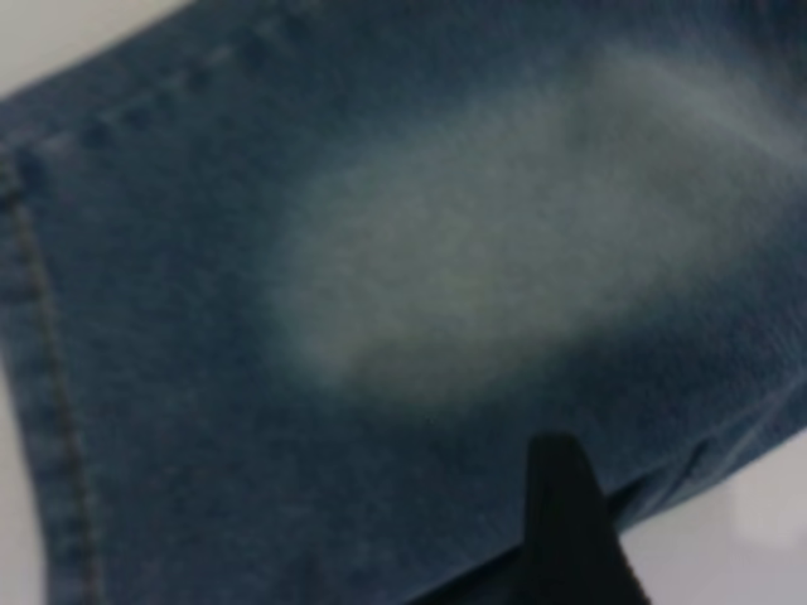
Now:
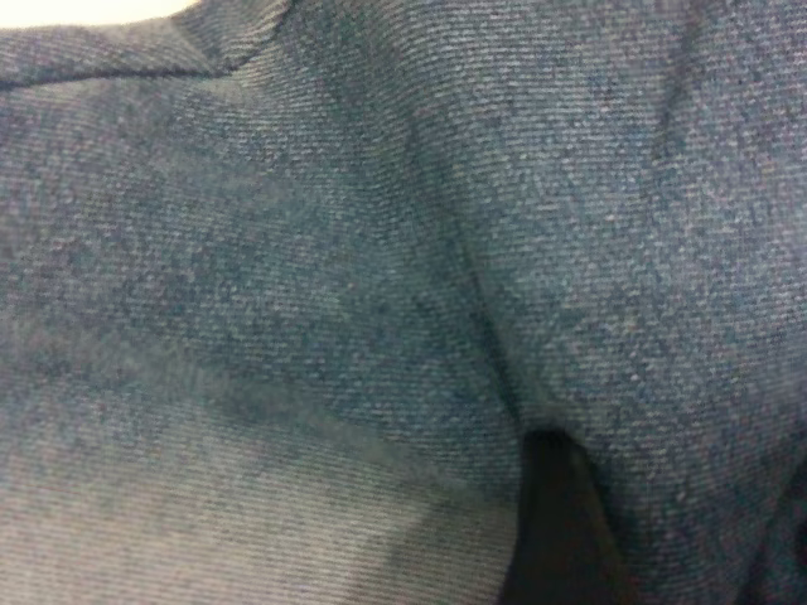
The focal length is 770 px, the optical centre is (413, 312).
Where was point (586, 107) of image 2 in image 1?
out of view
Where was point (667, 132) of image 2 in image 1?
out of view
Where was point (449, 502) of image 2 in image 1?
out of view
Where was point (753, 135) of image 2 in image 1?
out of view
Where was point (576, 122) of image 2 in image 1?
out of view
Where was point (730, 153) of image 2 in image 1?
out of view
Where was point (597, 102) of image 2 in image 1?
out of view
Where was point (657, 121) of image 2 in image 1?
out of view
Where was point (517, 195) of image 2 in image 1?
out of view
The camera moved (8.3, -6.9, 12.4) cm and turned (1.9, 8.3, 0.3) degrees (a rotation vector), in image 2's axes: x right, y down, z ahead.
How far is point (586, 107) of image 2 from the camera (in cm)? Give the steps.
In image 1: out of view, so can't triangulate
Depth by eye ≈ 11.0 cm
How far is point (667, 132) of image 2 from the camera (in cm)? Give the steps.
In image 1: out of view, so can't triangulate
Depth by eye ≈ 11.0 cm
